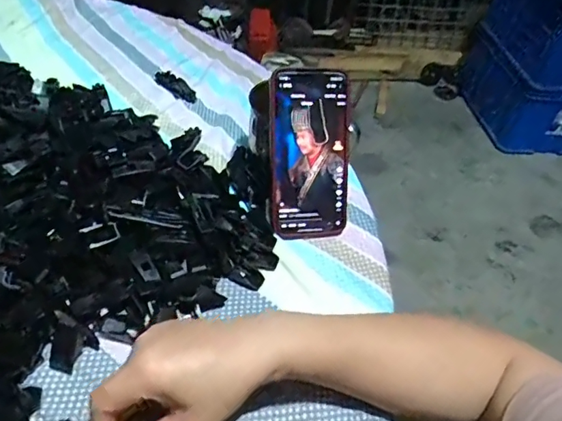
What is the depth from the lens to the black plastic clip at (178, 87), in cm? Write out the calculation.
Opposite edges: (156, 72), (195, 101)
Real size across the line of sight ≈ 6.5 cm
Size in the image = √((195 − 156)² + (101 − 72)²) = 49 px
Focal length ≈ 470 px
Depth = focal length × real size ÷ size in the image = 470 × 6.5 ÷ 49 = 62.3 cm
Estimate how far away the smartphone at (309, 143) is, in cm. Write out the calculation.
Opposite edges: (306, 67), (306, 238)
Real size across the line of sight ≈ 16.4 cm
Size in the image = 238 − 67 = 171 px
Depth = focal length × real size ÷ size in the image = 470 × 16.4 ÷ 171 = 45.1 cm
